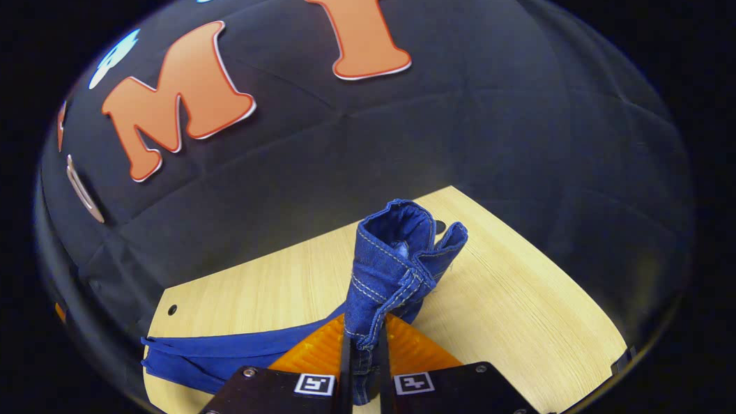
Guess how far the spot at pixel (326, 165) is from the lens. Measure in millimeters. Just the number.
472
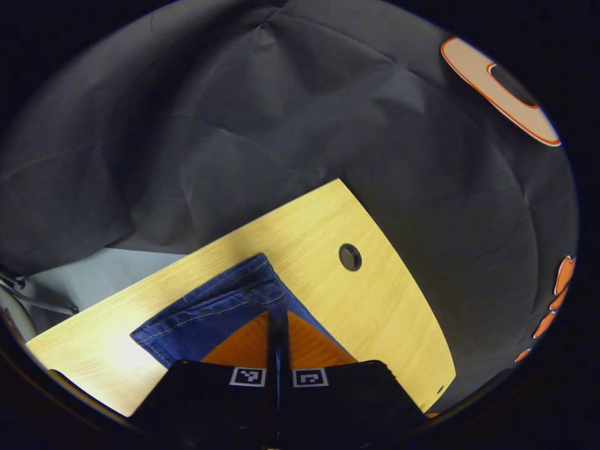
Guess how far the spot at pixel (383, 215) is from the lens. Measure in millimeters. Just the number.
413
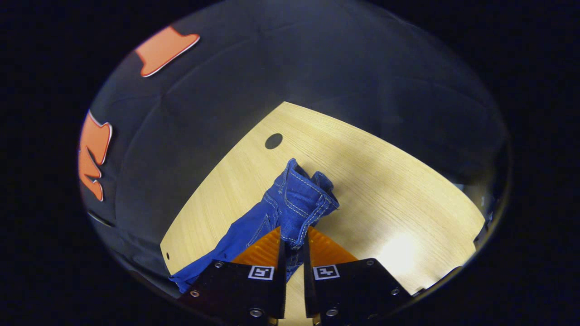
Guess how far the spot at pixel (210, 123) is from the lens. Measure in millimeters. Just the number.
358
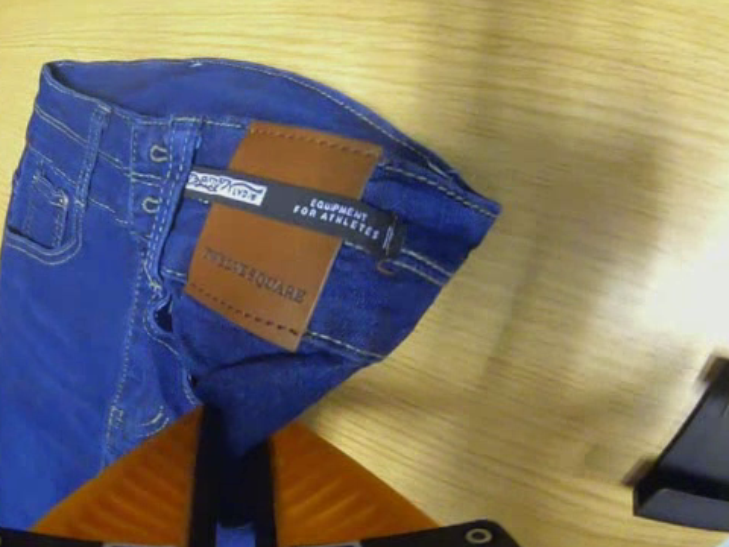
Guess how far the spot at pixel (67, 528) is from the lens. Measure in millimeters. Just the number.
70
